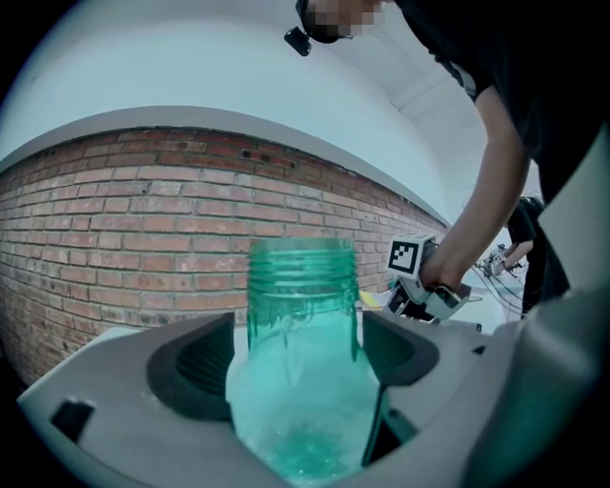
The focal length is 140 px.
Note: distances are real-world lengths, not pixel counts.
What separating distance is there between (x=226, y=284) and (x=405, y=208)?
1350 mm

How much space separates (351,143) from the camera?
560 mm

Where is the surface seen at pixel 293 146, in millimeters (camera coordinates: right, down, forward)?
(-39, -398, 518)

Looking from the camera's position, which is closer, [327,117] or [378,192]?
[327,117]

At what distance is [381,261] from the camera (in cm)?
78.9

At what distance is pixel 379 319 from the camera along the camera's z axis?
8.2cm

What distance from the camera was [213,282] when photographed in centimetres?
39.3

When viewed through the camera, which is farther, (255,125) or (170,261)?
(255,125)

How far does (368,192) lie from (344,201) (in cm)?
24.2

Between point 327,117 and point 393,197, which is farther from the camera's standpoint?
point 393,197

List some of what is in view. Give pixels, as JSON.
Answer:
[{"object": "bottle", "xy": [303, 286]}]

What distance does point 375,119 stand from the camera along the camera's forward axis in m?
0.751

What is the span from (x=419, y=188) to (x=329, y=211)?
3.134ft

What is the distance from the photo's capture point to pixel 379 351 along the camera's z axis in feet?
0.248

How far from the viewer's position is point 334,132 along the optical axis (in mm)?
514

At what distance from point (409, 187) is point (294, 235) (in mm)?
894

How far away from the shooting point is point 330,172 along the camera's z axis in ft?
2.187

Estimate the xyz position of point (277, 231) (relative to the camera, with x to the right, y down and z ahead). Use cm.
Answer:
(-8.9, -4.7, 51.2)
